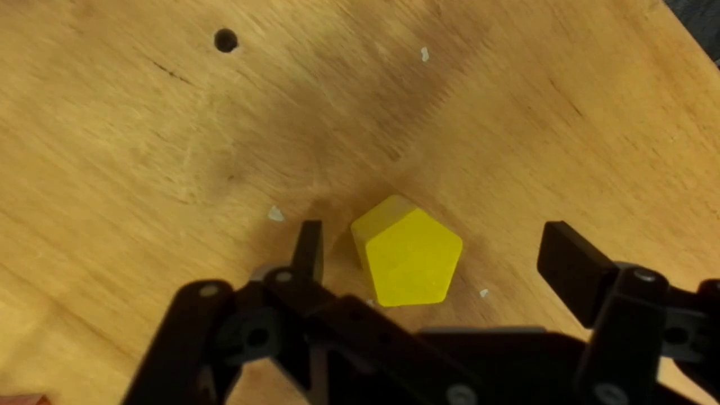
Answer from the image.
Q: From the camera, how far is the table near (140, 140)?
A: 17.3 cm.
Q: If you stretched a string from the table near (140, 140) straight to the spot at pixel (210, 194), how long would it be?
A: 3.6 cm.
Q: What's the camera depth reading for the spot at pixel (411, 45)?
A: 18.3 cm.
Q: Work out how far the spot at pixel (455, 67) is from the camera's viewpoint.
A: 18.7 cm.
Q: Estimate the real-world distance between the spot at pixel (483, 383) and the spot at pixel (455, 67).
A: 14.9 cm.
